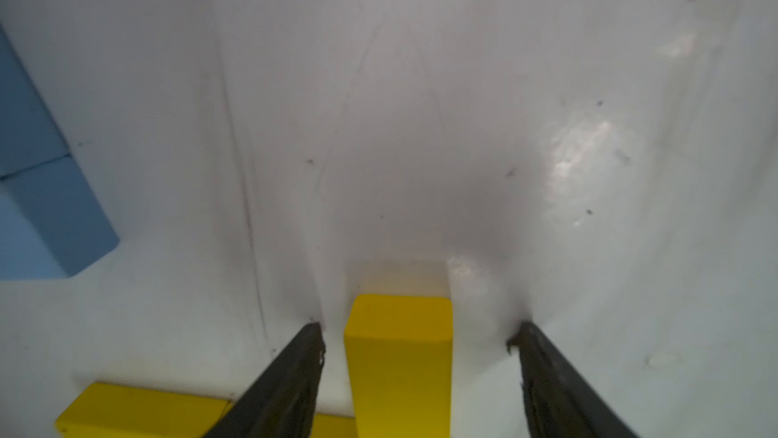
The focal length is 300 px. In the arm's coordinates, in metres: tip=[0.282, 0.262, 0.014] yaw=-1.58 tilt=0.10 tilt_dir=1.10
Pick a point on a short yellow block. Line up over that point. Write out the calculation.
Short yellow block: at (400, 358)
Where the gripper would land: (419, 345)
Gap right in the image ≈ -0.004 m
Gap up in the image ≈ 0.013 m (measured in the arm's xy plane; from this camera angle, the point appears below the landing spot)
Image right, in the arm's axes = (cos(yaw), sin(yaw)) = (cos(-1.58), sin(-1.58)) = (-0.009, -1.000)
Image up, in the arm's axes = (-sin(yaw), cos(yaw)) = (1.000, -0.009)
Move = gap right × image right + gap up × image up = -0.004 × (-0.009, -1.000) + 0.013 × (1.000, -0.009) = (0.013, 0.004) m
New position = tip + move = (0.282, 0.262) + (0.013, 0.004) = (0.295, 0.266) m
Length of the move = √(0.013² + 0.004²) = 0.014 m
Lined up already (within 0.02 m)? 0.014 < 0.02, so yes
